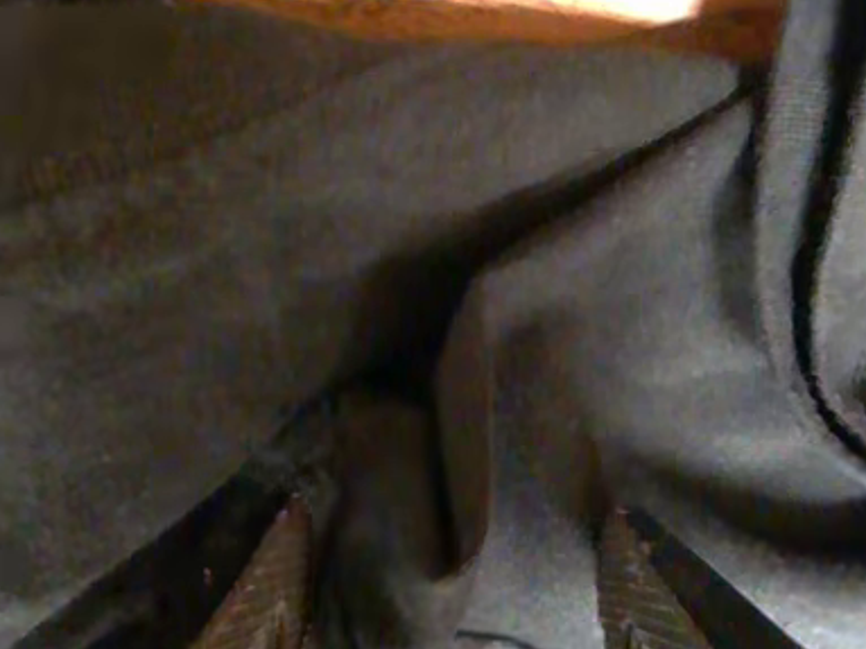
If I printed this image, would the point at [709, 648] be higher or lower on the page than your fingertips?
Lower
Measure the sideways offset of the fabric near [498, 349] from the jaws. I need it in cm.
Right by 0.6cm
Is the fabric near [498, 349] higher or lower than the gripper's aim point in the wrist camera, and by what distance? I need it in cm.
Up by 2.2cm
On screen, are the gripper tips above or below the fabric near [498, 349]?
Below
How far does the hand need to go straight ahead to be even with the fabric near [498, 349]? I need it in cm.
Roughly 1.0cm
